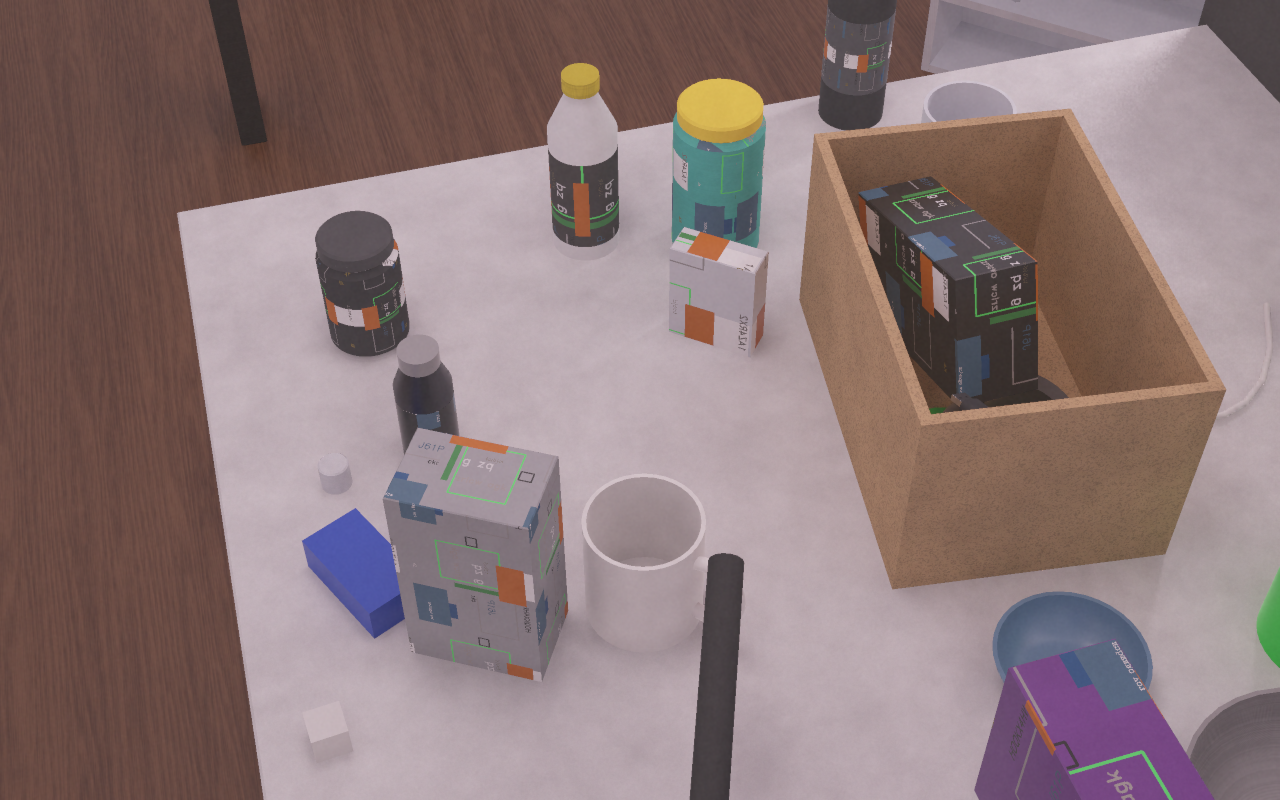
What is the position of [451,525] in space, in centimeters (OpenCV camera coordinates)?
(-11.4, 7.6, 98.8)

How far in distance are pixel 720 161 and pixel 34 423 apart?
159.5 cm

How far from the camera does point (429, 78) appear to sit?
3118 mm

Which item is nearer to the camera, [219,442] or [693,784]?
[693,784]

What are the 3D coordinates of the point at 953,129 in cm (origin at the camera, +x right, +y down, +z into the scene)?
(23.6, -20.4, 122.7)

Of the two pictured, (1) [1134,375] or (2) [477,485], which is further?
(1) [1134,375]

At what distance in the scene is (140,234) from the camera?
281.0cm

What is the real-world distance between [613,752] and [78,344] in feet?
6.019

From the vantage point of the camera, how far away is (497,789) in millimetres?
1034

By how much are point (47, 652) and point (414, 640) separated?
1313 mm

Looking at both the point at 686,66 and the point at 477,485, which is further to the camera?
the point at 686,66

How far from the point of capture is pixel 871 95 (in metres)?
1.474

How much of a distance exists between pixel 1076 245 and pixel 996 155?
0.092 metres

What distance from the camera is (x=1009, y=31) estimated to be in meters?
3.176

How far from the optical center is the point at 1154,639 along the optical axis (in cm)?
111.0

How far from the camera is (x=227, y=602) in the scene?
2272 mm

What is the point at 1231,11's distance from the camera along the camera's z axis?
5.144 ft
